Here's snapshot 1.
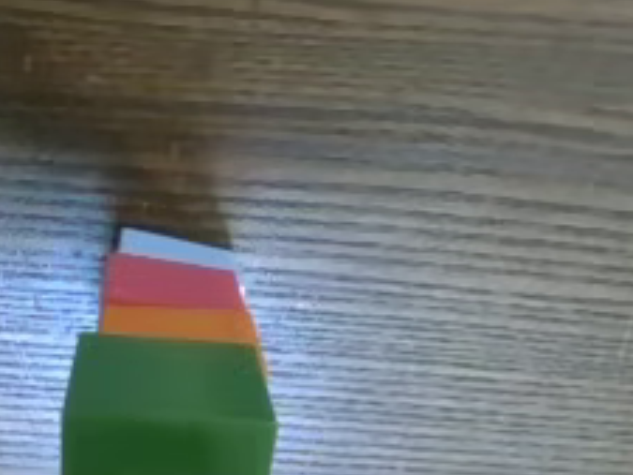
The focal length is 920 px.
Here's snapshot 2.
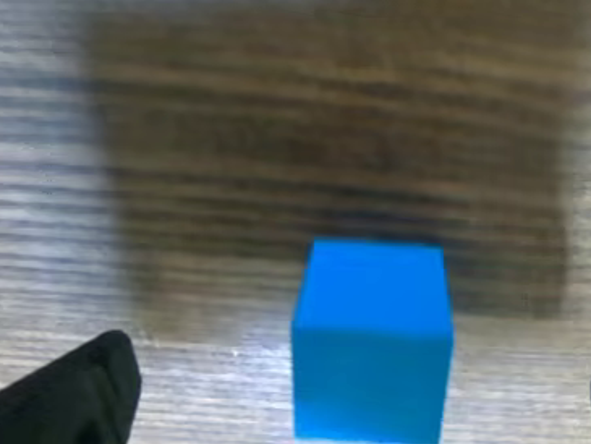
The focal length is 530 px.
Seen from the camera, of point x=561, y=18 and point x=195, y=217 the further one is point x=195, y=217.
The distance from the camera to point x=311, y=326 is 9 centimetres.
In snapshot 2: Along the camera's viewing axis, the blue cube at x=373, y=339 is 8 centimetres out.
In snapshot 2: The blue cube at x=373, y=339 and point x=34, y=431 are 5 centimetres apart.
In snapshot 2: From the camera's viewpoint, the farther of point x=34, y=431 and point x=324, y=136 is point x=324, y=136.
